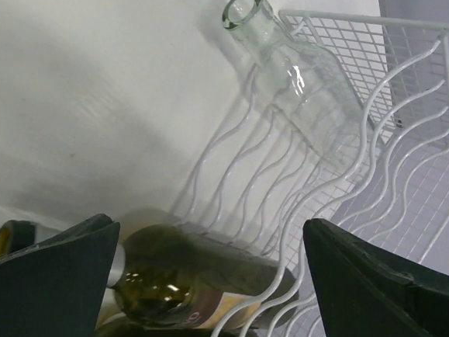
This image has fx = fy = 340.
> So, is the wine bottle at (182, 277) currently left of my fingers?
Yep
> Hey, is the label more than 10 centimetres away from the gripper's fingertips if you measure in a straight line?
Yep
